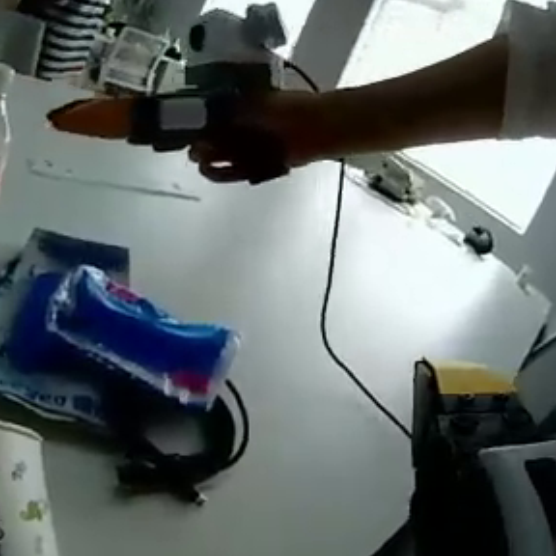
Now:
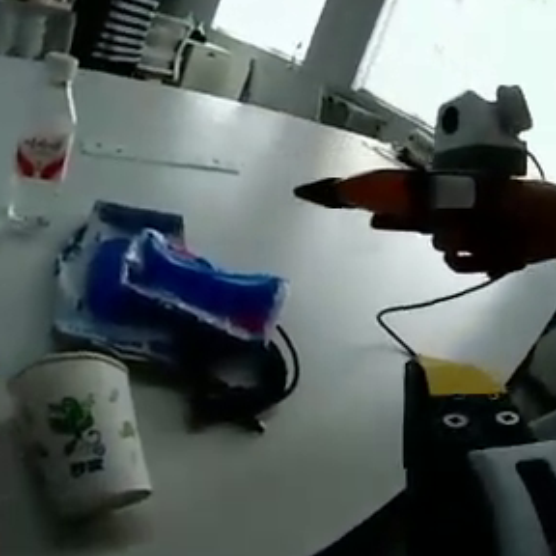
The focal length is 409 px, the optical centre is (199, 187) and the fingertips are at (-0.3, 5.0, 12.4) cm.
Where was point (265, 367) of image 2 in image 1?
[209, 429]
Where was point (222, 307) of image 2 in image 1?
[161, 363]
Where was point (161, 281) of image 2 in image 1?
[93, 327]
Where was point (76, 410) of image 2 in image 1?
out of view
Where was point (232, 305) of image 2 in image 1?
[173, 361]
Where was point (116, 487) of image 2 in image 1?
out of view
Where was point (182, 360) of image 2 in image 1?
[111, 421]
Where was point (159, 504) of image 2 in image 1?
out of view
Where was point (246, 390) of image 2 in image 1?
[183, 458]
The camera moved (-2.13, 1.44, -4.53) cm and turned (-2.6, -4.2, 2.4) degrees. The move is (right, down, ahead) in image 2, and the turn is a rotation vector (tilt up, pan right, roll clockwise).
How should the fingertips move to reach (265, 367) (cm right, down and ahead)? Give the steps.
In image 1: (209, 429)
Lens distortion: too large to triangulate
Estimated depth ≈ 31.7 cm
Right of the camera ≈ 5.6 cm
Down from the camera ≈ 15.2 cm
Offset = (right, down, depth) - fingertips = (5.6, 15.2, 31.7) - (-0.3, 5.0, 12.4) = (5.9, 10.2, 19.3) cm
Between the fingers? no
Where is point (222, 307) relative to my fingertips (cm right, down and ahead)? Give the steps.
In image 1: (161, 363)
Lens distortion: too large to triangulate
Estimated depth ≈ 32.0 cm
Right of the camera ≈ 1.9 cm
Down from the camera ≈ 9.7 cm
Offset = (right, down, depth) - fingertips = (1.9, 9.7, 32.0) - (-0.3, 5.0, 12.4) = (2.2, 4.7, 19.6) cm
Between the fingers? no
